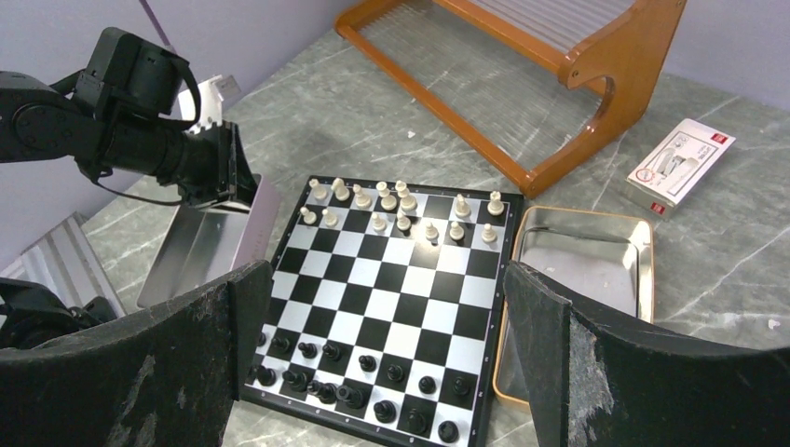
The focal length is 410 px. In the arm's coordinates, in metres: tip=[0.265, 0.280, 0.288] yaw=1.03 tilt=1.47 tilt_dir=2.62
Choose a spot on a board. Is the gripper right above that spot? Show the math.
Board: at (388, 295)
Spot straight below the gripper: (458, 402)
Offset right in the picture ≈ -0.067 m
Offset up in the picture ≈ 0.108 m
Picture right, in the arm's axes = (cos(yaw), sin(yaw)) = (cos(1.03), sin(1.03)) = (0.515, 0.857)
Picture up, in the arm's axes = (-sin(yaw), cos(yaw)) = (-0.857, 0.515)
Move = offset right × picture right + offset up × picture up = -0.067 × (0.515, 0.857) + 0.108 × (-0.857, 0.515) = (-0.127, -0.002) m
Target = tip + move = (0.265, 0.280) + (-0.127, -0.002) = (0.138, 0.278) m
Length of the move = √((-0.127)² + (-0.002)²) = 0.127 m
Lined up (within 0.02 m)? 0.127 ≥ 0.02, so no
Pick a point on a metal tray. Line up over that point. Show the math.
Metal tray: at (588, 247)
Spot straight below the gripper: (458, 402)
Offset right in the picture ≈ 0.147 m
Offset up in the picture ≈ 0.146 m
Picture right, in the arm's axes = (cos(yaw), sin(yaw)) = (cos(1.03), sin(1.03)) = (0.515, 0.857)
Picture up, in the arm's axes = (-sin(yaw), cos(yaw)) = (-0.857, 0.515)
Move = offset right × picture right + offset up × picture up = 0.147 × (0.515, 0.857) + 0.146 × (-0.857, 0.515) = (-0.049, 0.201) m
Target = tip + move = (0.265, 0.280) + (-0.049, 0.201) = (0.216, 0.481) m
Length of the move = √((-0.049)² + 0.201²) = 0.207 m
Lined up before moving (within 0.02 m)? 0.207 ≥ 0.02, so no
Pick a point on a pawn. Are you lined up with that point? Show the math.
Pawn: at (308, 216)
Spot straight below the gripper: (458, 402)
Offset right in the picture ≈ -0.170 m
Offset up in the picture ≈ 0.221 m
Picture right, in the arm's axes = (cos(yaw), sin(yaw)) = (cos(1.03), sin(1.03)) = (0.515, 0.857)
Picture up, in the arm's axes = (-sin(yaw), cos(yaw)) = (-0.857, 0.515)
Move = offset right × picture right + offset up × picture up = -0.170 × (0.515, 0.857) + 0.221 × (-0.857, 0.515) = (-0.277, -0.032) m
Target = tip + move = (0.265, 0.280) + (-0.277, -0.032) = (-0.012, 0.248) m
Length of the move = √((-0.277)² + (-0.032)²) = 0.279 m
Lined up (within 0.02 m)? 0.279 ≥ 0.02, so no
